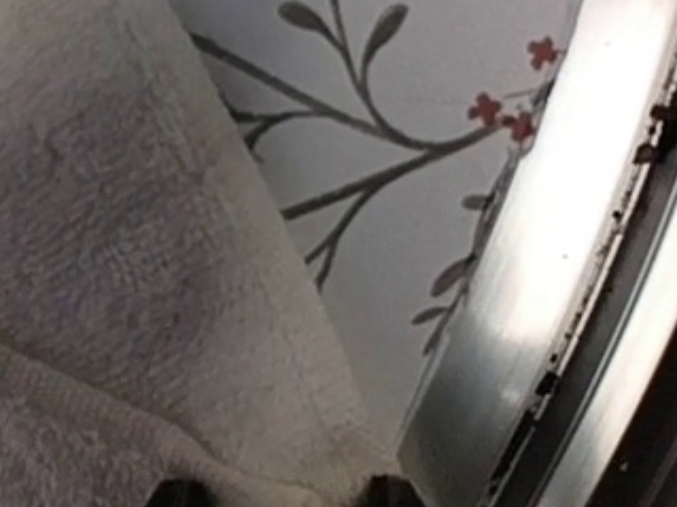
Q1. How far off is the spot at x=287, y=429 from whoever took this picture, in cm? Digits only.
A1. 9.7

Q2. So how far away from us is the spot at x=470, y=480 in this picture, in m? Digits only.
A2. 0.099

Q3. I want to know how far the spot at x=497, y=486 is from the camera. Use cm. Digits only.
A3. 10.5

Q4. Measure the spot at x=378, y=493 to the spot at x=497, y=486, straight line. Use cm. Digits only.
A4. 2.2

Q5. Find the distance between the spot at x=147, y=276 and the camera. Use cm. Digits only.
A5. 9.6

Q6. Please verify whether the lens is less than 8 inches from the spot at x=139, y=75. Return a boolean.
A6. true

